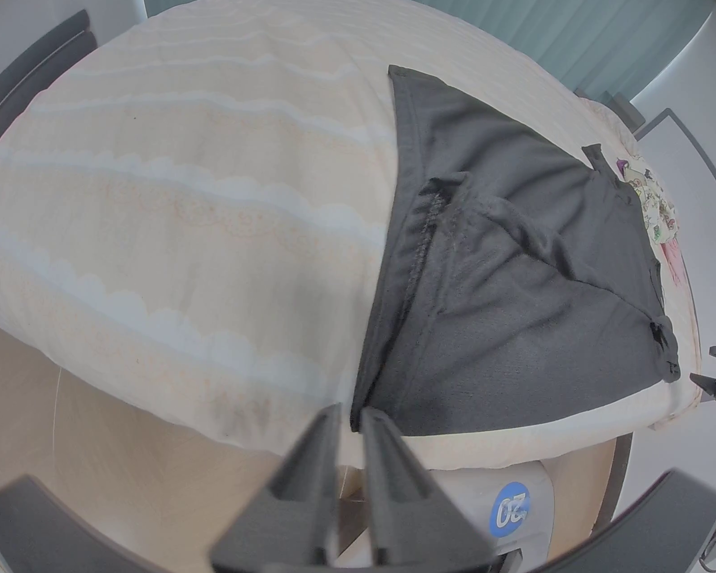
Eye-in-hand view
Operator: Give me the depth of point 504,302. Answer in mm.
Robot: 117 millimetres.
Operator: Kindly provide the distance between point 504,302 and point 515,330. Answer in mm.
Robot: 18 millimetres.
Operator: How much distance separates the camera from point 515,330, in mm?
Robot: 117 millimetres.
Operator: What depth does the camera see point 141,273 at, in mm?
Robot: 85 millimetres.
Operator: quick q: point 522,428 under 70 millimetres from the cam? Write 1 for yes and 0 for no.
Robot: 0
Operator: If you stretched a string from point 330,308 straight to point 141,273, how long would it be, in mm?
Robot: 93 millimetres.
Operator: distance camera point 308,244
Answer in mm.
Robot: 109 millimetres.
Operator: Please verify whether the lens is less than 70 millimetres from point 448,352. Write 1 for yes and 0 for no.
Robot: 0
